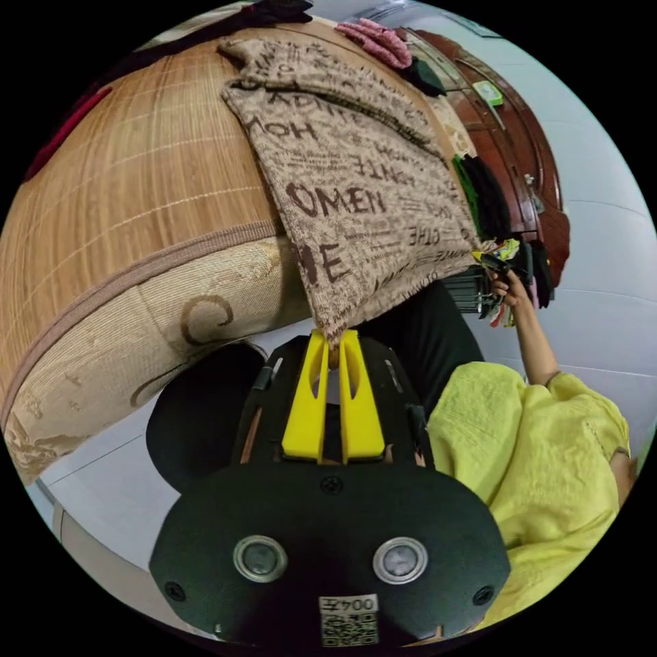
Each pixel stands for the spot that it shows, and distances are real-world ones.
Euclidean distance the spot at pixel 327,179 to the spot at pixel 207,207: 18.5 cm.
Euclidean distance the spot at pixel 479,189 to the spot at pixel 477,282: 76.1 cm.
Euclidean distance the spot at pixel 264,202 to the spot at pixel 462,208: 87.1 cm.
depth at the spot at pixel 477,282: 126.0 cm.
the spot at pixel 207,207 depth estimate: 16.4 cm.
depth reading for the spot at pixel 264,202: 20.3 cm.
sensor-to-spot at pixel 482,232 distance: 84.5 cm.
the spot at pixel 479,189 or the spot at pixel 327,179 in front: The spot at pixel 327,179.
